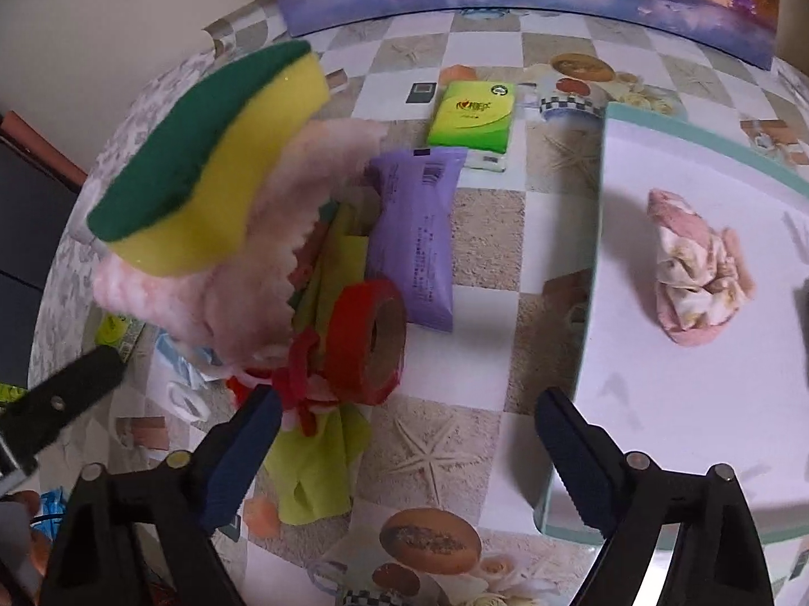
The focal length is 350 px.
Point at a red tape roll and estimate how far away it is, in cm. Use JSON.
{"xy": [365, 335], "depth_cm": 13.6}
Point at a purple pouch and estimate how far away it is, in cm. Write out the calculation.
Location: (409, 249)
Edge pixels: (371, 232), (450, 239)
Size in pixels = √((450 − 371)² + (239 − 232)²) = 79 px
Actual size ≈ 4.0 cm
Distance from the camera = focal length × actual size / size in pixels = 350 × 4.0 / 79 = 17.7 cm
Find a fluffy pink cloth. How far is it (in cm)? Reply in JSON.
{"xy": [231, 307], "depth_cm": 11.8}
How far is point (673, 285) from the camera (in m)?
0.119
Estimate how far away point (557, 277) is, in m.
0.169
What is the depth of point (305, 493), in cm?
15.1
